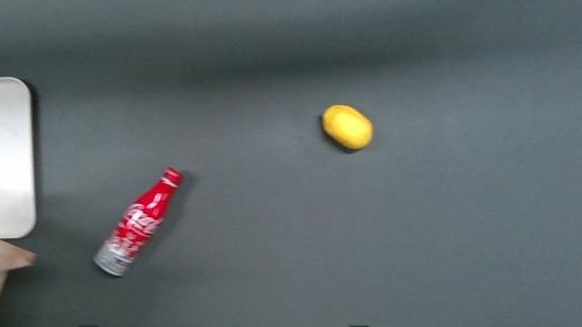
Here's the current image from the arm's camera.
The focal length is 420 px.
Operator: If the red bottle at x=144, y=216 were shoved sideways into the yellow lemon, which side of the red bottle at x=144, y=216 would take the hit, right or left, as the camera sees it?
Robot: right
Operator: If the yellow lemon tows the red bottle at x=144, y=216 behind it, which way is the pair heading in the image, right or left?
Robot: right
